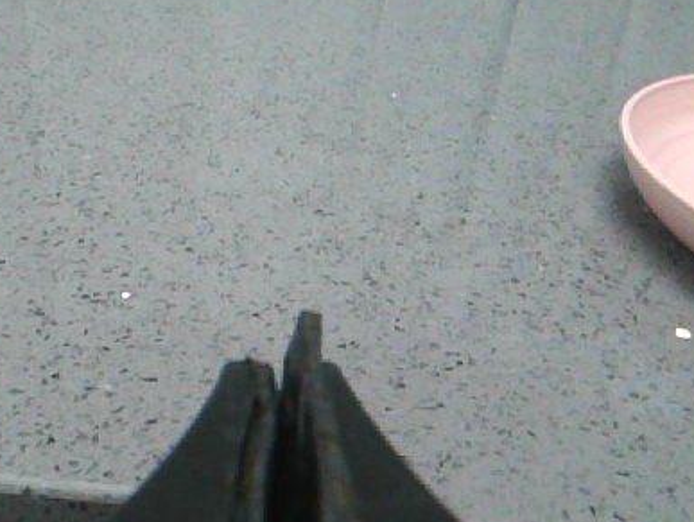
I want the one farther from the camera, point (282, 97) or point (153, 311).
Point (282, 97)
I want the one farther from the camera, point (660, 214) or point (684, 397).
Point (660, 214)
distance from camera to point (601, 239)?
~304 mm
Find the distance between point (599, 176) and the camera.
~349 mm
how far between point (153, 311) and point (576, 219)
~156 mm
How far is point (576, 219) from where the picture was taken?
~315 mm
